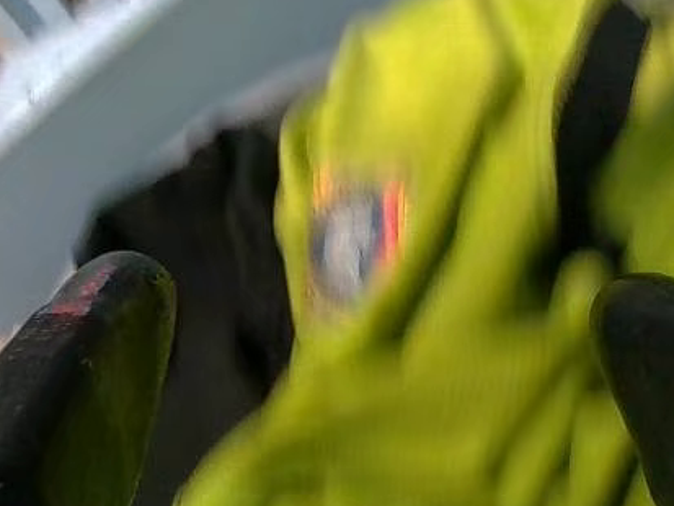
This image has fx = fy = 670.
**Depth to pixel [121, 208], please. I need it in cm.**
32.6

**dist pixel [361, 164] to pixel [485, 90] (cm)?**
4.4

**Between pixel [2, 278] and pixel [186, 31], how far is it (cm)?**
16.1

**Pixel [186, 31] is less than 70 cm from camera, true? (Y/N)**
Y.

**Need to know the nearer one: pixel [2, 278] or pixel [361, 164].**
pixel [361, 164]

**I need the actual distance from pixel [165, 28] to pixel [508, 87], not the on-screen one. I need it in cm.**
20.7

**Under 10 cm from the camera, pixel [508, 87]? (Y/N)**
N.

